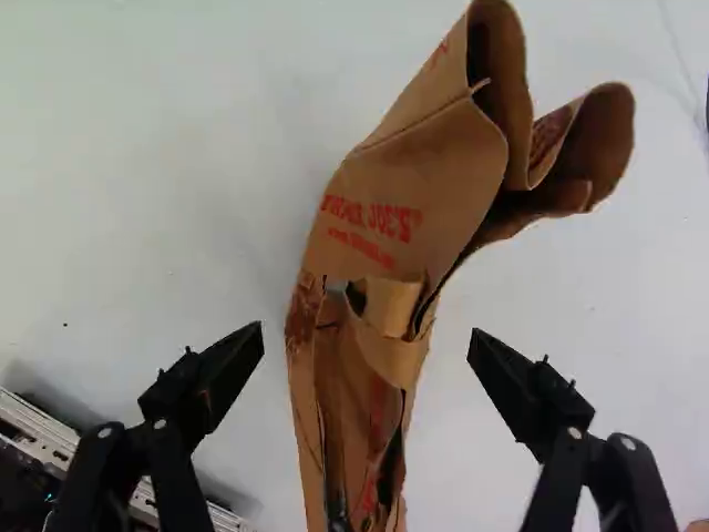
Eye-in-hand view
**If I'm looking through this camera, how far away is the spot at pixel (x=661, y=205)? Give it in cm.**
51.3 centimeters.

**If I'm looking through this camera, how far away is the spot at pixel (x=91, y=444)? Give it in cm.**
9.5 centimeters.

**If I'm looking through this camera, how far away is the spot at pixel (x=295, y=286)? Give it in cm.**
43.3 centimeters.

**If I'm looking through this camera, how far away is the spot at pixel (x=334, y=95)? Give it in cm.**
39.5 centimeters.

